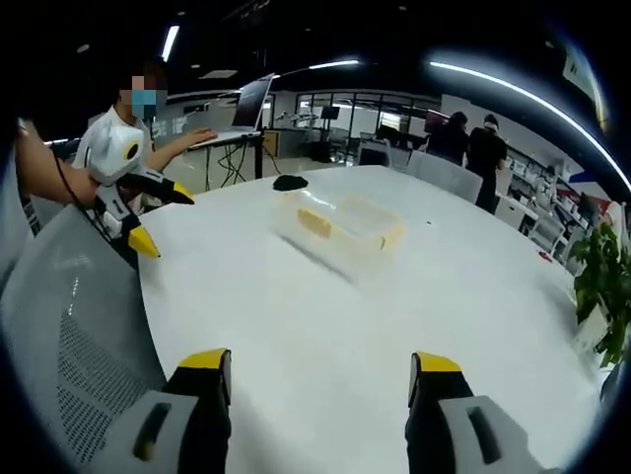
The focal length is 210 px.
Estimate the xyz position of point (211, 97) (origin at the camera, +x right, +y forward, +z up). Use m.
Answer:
(-2.717, 3.705, 3.987)

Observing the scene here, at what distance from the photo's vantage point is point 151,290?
0.217 meters

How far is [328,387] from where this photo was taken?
160 mm

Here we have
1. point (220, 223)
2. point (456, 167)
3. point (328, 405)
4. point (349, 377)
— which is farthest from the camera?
point (456, 167)

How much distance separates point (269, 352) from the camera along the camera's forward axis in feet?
0.605

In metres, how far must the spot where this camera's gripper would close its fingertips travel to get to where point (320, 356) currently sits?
0.076

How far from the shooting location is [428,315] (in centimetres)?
23.7

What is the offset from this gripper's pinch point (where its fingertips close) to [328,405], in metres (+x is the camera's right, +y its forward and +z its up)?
(-0.001, 0.017, -0.077)

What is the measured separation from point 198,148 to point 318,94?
589.3 cm

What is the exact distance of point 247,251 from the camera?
0.315 meters

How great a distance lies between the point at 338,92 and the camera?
449.0 centimetres

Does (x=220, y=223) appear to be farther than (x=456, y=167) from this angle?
No

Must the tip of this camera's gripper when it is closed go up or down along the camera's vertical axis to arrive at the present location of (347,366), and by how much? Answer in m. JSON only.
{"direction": "down", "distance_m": 0.056}

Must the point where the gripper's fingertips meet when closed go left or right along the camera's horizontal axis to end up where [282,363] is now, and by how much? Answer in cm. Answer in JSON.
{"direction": "left", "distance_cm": 4.4}

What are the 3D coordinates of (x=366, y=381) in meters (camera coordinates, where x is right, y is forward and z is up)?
(0.046, 0.166, -0.122)

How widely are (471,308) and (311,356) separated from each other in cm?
25.3

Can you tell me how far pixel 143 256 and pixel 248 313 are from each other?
0.798 feet

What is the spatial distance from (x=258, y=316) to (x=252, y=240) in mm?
158

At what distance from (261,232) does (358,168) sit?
75.0cm

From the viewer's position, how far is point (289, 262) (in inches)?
11.90

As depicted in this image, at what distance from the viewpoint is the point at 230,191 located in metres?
0.535

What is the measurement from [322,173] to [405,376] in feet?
2.423

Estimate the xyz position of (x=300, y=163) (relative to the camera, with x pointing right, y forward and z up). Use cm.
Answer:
(-37.3, 425.6, 195.1)

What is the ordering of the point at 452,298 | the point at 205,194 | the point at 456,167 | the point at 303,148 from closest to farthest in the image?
the point at 452,298 < the point at 205,194 < the point at 456,167 < the point at 303,148

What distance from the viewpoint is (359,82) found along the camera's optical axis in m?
4.123

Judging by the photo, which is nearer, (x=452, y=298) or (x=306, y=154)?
(x=452, y=298)

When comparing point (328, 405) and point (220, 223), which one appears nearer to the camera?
point (328, 405)
